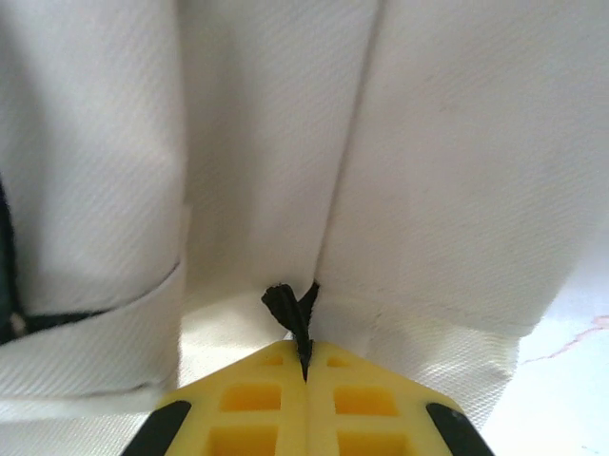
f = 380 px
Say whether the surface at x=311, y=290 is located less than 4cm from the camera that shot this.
No.

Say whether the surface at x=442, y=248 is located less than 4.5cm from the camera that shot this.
No.

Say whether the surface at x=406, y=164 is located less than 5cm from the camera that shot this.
No.

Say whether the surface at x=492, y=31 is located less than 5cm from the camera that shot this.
No.

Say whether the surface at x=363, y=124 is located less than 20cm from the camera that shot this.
Yes.

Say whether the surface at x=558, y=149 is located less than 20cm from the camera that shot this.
Yes.

